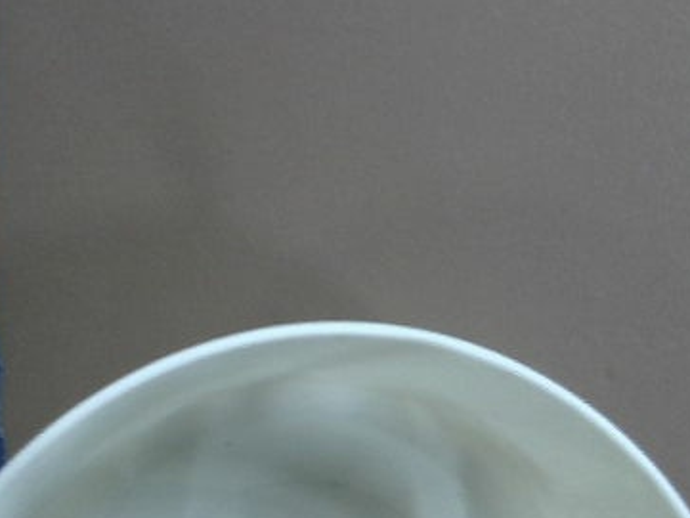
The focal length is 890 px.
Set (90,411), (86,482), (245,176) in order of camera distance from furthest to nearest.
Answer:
1. (245,176)
2. (86,482)
3. (90,411)

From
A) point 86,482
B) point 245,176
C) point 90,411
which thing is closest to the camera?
point 90,411

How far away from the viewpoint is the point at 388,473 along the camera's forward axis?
0.547ft

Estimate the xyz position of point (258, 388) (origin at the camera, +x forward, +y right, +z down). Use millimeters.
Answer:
(156, -15, 23)

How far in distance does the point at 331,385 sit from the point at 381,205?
0.04 m

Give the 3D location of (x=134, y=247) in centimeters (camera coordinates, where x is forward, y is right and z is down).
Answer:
(16.6, -4.0, -0.2)

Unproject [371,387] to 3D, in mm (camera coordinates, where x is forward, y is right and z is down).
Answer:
(157, 5, 22)

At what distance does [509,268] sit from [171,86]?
0.247ft

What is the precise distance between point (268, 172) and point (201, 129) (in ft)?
0.05

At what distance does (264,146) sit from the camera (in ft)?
0.56

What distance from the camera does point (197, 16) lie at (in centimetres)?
17.0

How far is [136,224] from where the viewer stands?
166 millimetres

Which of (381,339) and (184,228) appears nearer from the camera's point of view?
(381,339)

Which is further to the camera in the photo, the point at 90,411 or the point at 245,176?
the point at 245,176

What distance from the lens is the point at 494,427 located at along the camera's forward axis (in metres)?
0.15

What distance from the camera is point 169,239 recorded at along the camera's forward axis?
0.549 ft

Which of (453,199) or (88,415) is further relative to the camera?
(453,199)

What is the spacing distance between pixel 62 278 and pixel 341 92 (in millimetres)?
64

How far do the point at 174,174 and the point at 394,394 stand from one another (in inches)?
2.29

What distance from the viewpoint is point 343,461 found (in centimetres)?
16.6

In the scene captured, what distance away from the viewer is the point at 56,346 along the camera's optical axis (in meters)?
0.16

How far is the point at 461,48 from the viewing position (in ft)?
0.59
